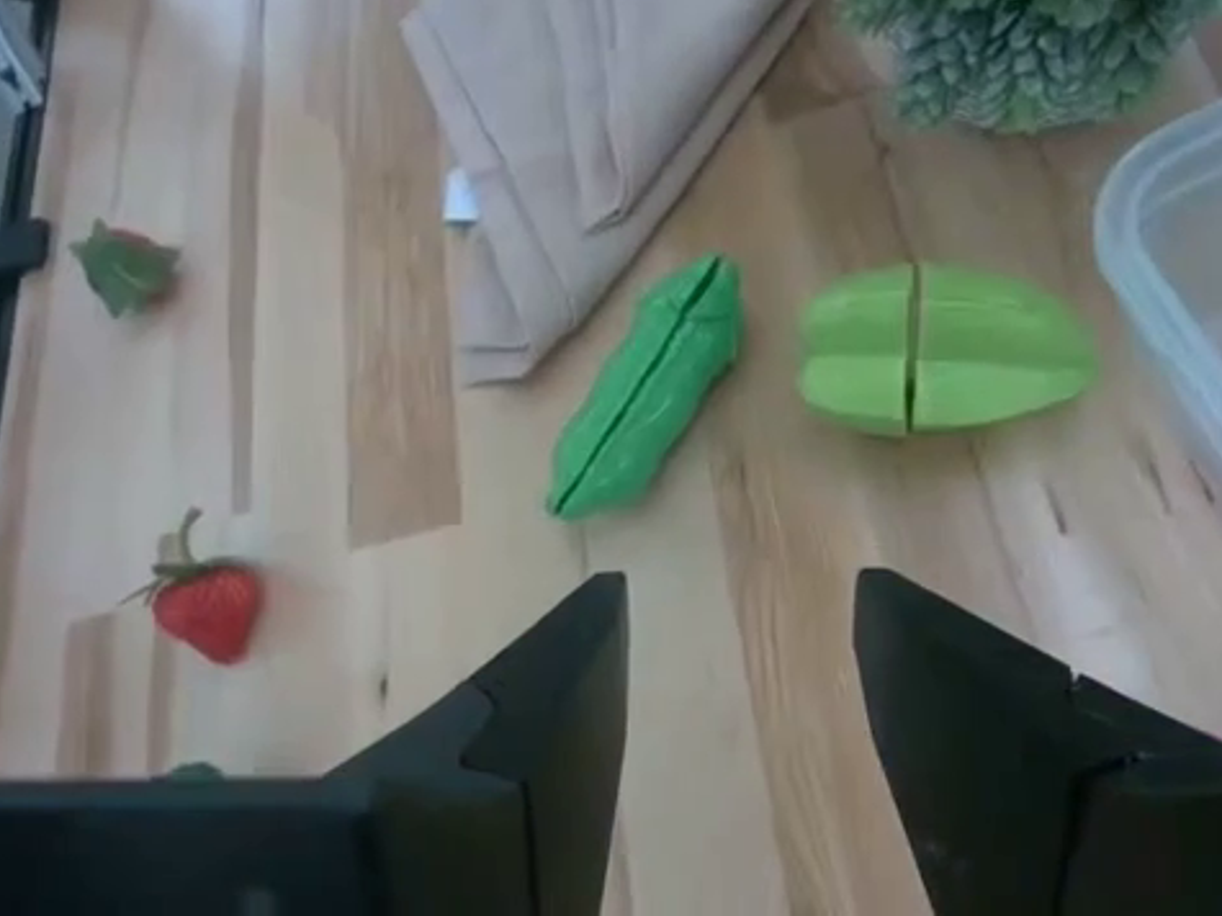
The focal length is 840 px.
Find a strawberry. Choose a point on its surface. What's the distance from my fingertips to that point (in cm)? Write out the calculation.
Where the fingertips would meet: at (745, 600), depth ≈ 10.9 cm
Strawberry: at (201, 595), depth ≈ 27.8 cm
Forward = object depth - fingertip depth = 27.8 - 10.9 = 16.9 cm
Right of the fingertips ≈ -16.6 cm
Down from the fingertips ≈ 2.8 cm
Distance = √(forward² + right² + down²) = √(16.9² + (-16.6)² + 2.8²) = 23.9 cm
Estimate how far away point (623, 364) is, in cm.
25.4
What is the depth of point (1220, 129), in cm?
17.7
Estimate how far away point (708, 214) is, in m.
0.29
